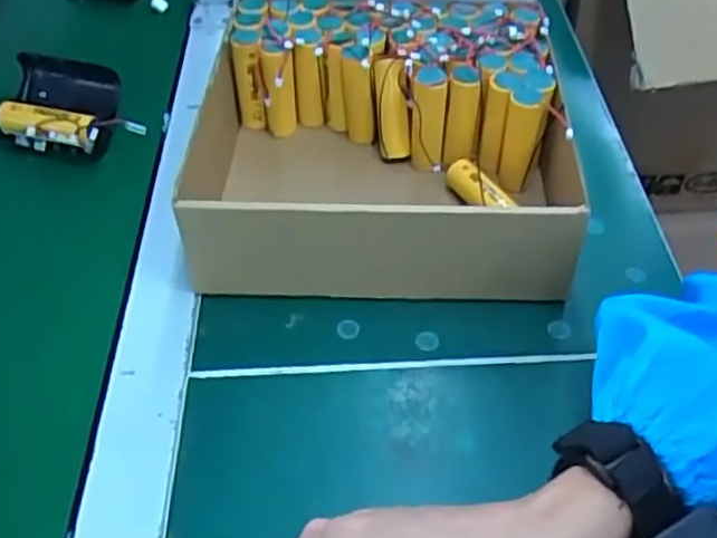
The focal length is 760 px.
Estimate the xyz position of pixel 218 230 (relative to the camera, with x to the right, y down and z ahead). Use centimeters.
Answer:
(-7.6, -2.1, 42.3)

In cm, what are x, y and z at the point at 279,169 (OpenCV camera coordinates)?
(-5.5, -7.0, 53.9)

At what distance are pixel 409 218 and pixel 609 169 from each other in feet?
0.664

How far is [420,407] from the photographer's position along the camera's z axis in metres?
0.410

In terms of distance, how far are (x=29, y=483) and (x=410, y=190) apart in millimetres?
819

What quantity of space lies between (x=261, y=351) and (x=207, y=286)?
5.4cm

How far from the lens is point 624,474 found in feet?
0.913

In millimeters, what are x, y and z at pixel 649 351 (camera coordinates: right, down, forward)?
(120, 34, 310)

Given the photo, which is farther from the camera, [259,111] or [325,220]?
[259,111]

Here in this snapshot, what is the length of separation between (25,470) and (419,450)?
86.8 cm

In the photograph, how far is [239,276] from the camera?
1.474 ft

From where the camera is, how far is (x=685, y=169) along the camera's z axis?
886mm

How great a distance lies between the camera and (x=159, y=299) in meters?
0.463

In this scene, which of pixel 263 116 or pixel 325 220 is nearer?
pixel 325 220

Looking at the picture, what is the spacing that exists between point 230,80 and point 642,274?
316 mm

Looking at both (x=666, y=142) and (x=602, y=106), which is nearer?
(x=602, y=106)

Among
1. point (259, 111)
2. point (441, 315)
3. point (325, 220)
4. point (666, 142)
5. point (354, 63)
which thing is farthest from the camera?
point (666, 142)

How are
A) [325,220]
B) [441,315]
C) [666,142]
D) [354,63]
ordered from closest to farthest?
[325,220] → [441,315] → [354,63] → [666,142]

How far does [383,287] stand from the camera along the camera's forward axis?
0.450 metres

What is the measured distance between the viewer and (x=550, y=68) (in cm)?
49.9

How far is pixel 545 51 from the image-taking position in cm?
51.5

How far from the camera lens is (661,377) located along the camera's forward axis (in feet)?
0.991

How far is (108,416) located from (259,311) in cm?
10.4
